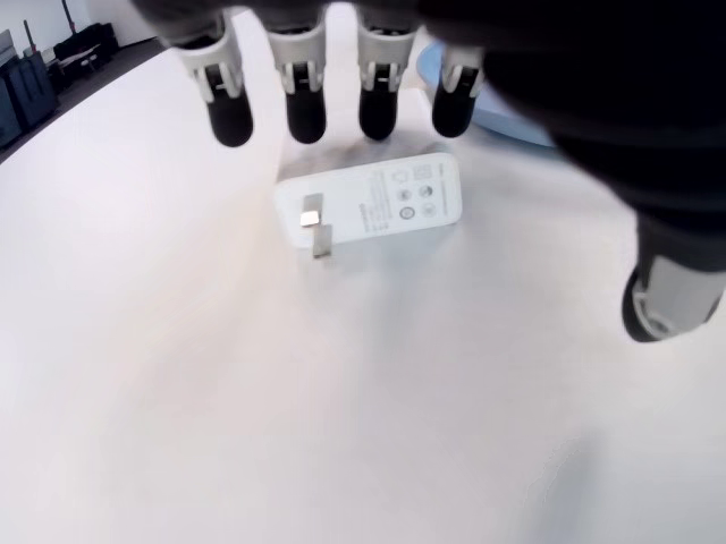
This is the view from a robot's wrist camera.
Q: Is pixel column 290, row 159 in excess of 8.5 cm from the lens? True or false?
A: True.
Q: Depth of the charger at column 374, row 206 from the viewer, in cm?
A: Approximately 17 cm.
Q: camera to pixel column 420, row 353 distance pls
[cm]
A: Approximately 14 cm.
Q: Would you say pixel column 492, row 146 is behind pixel column 148, row 414, depth-wise, from the camera's view? True or false?
A: True.
Q: At what distance from the camera does pixel column 613, row 368 appear, in cm?
A: Approximately 12 cm.
Q: Is pixel column 376, row 294 set back farther from the camera than pixel column 326, row 433? True or false?
A: True.
Q: How much is the distance from the charger at column 374, row 206 to pixel column 290, row 159, in cm?
A: Approximately 4 cm.
